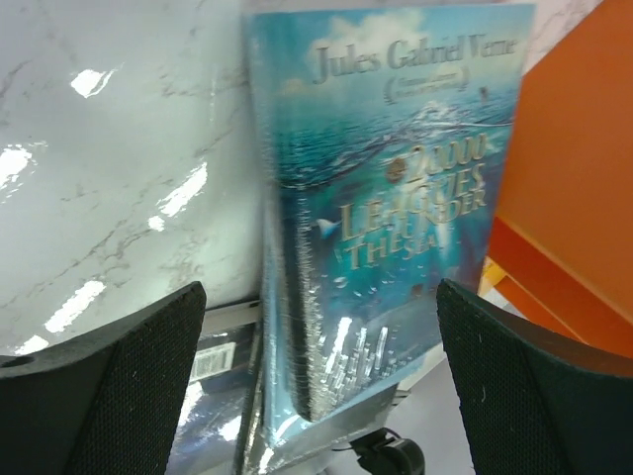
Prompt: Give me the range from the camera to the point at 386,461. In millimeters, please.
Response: About 573mm.

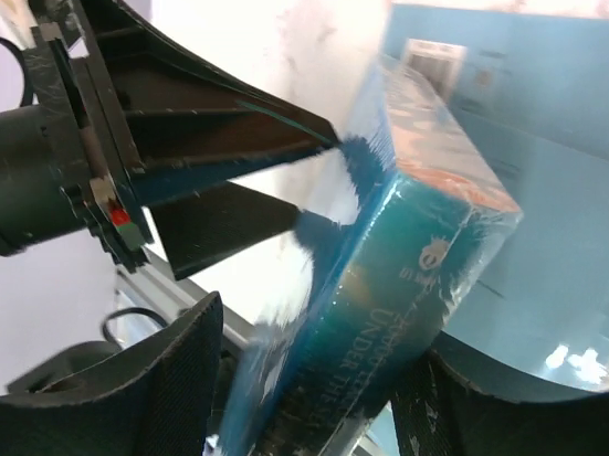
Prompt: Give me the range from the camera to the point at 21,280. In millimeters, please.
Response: About 519mm.

